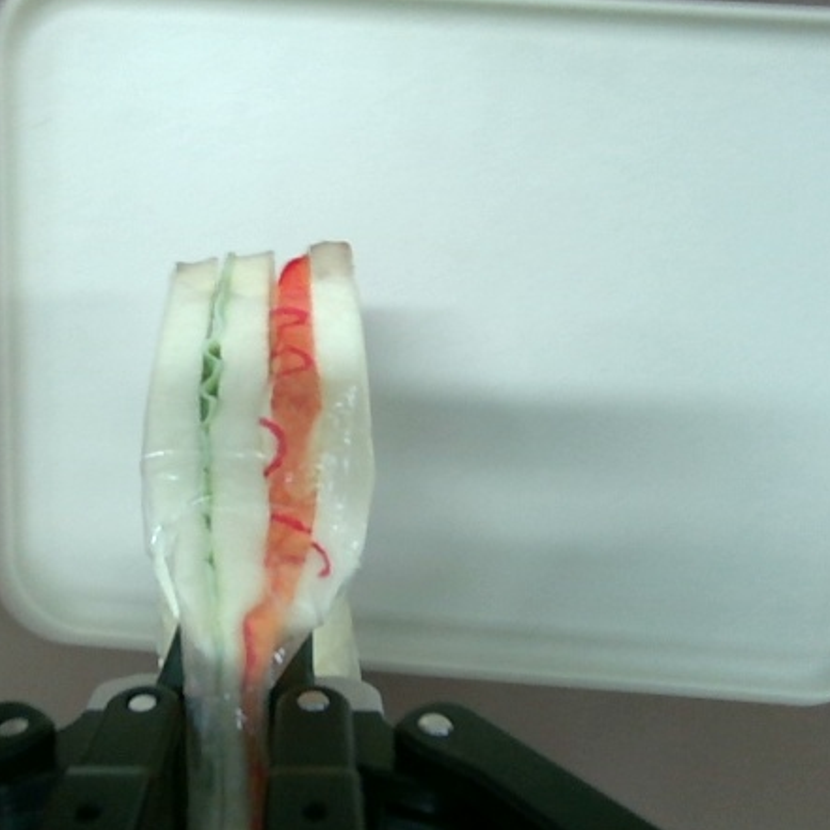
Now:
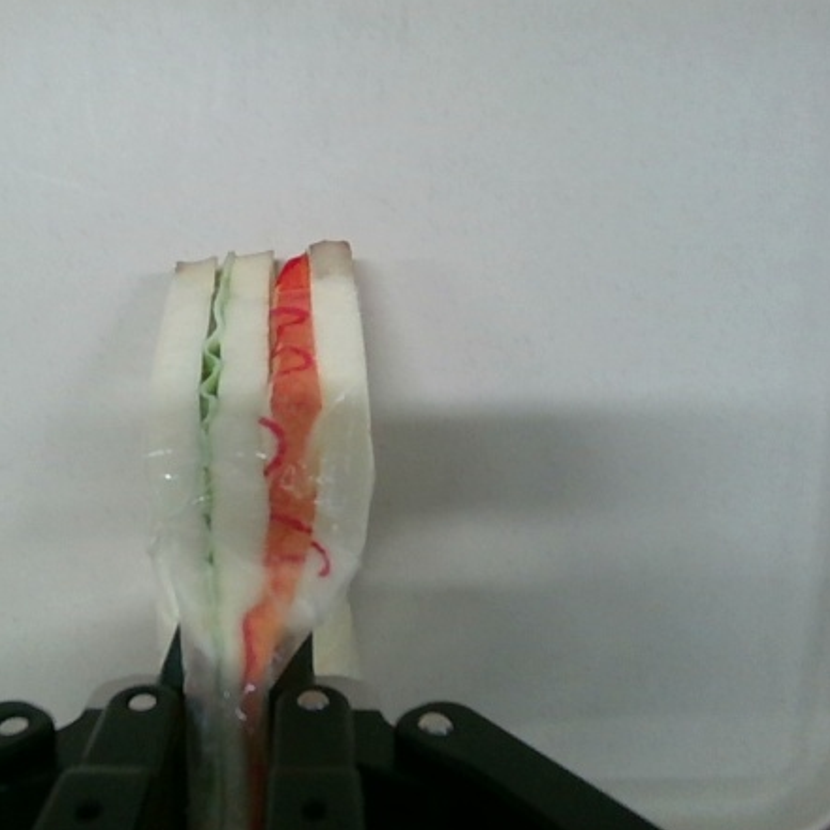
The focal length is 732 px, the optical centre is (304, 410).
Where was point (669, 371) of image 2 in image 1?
[777, 343]
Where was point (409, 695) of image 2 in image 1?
[552, 566]
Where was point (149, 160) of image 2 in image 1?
[411, 161]
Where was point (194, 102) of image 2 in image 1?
[450, 120]
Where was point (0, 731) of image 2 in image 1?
on the gripper
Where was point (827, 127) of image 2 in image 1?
out of view
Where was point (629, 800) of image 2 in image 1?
[706, 660]
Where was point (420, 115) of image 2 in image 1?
[614, 140]
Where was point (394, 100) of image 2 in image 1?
[596, 128]
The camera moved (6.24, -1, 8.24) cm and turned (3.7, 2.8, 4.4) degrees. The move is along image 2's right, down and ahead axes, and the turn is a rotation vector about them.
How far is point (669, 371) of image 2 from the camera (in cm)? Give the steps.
In image 1: (777, 343)
Lens distortion: small
Without the rotation = (777, 343) rotated by (-3.7, -2.8, -4.4) degrees = (721, 358)
Shift in x = 721 − 669 = 52 px
Pixels from centre = 721 − 304 = 417 px
Depth = (focal length × move right − pixels from centre × move ahead) / shift = (732 × 6.24 − 417 × 8.24) / 52 = (4567.68 − 3436.08) / 52 = 1131.6 / 52 = 21.8 cm
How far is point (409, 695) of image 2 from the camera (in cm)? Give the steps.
In image 1: (552, 566)
Lens distortion: small
Without the rotation = (552, 566) rotated by (-3.7, -2.8, -4.4) degrees = (529, 595)
Shift in x = 529 − 409 = 120 px
Pixels from centre = 529 − 304 = 225 px
Depth = (focal length × move right − pixels from centre × move ahead) / shift = (732 × 6.24 − 225 × 8.24) / 120 = (4567.68 − 1854) / 120 = 2713.68 / 120 = 22.6 cm
